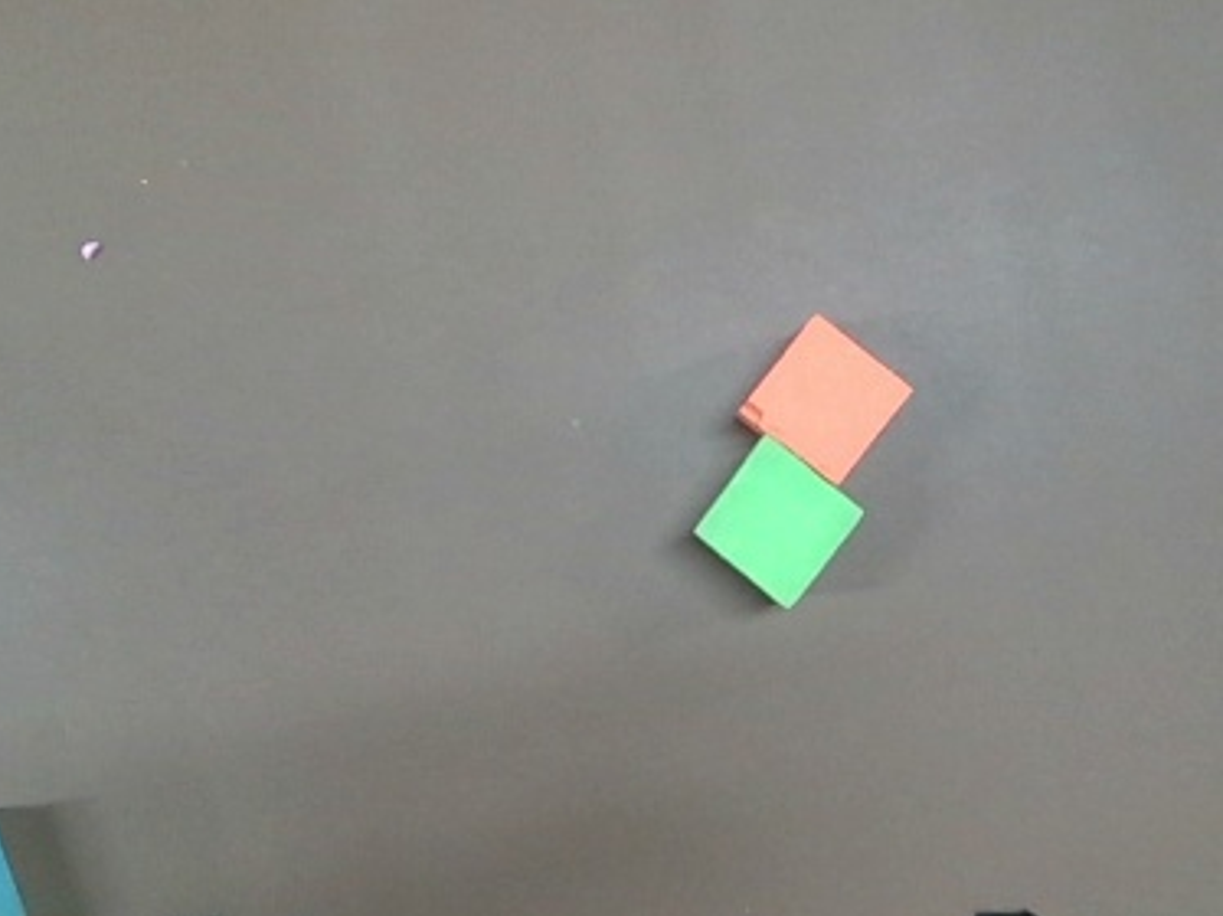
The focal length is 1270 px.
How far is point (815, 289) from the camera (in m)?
0.660
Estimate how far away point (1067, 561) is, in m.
0.656
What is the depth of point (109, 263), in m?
0.665
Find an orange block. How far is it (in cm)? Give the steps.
Position in the image: (828, 394)
Opposite edges: (789, 448), (865, 350)
Size in the image = √((865 - 789)² + (448 - 350)²) = 124 px
Actual size ≈ 5.9 cm
Depth = focal length · actual size / size in the image = 1270 · 5.9 / 124 = 60.4 cm
